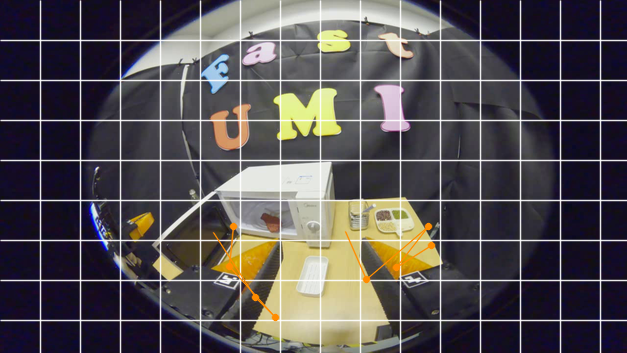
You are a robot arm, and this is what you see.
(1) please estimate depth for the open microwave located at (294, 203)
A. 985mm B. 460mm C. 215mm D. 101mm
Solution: B. 460mm
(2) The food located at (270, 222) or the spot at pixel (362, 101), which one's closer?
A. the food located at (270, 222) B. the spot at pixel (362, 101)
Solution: A. the food located at (270, 222)
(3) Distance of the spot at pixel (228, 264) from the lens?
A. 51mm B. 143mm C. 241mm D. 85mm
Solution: D. 85mm
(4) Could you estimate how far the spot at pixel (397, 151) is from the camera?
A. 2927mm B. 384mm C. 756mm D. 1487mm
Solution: C. 756mm
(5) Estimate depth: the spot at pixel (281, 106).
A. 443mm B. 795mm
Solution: B. 795mm
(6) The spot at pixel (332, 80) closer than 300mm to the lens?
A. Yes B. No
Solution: B. No
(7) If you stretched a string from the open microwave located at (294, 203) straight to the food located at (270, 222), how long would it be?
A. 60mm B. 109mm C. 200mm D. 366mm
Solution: C. 200mm
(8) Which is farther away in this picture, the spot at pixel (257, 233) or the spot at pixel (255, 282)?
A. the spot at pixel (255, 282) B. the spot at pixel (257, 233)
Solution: B. the spot at pixel (257, 233)
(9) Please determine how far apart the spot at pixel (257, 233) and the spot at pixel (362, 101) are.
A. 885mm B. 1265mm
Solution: A. 885mm
